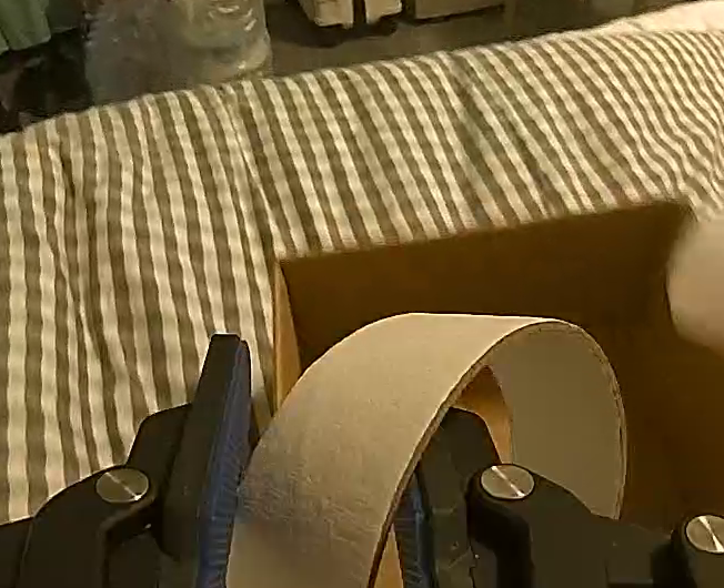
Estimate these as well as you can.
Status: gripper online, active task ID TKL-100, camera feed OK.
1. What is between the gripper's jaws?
A curved, pale strip or band
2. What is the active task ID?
TKL-100
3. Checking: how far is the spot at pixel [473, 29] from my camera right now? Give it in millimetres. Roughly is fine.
1963 mm
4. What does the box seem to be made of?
Brown cardboard
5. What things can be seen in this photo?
A black gripper, a curved pale strip, an open cardboard box, a striped cloth, and some blurry items in the background.
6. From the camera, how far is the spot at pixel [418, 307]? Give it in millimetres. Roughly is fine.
367 mm
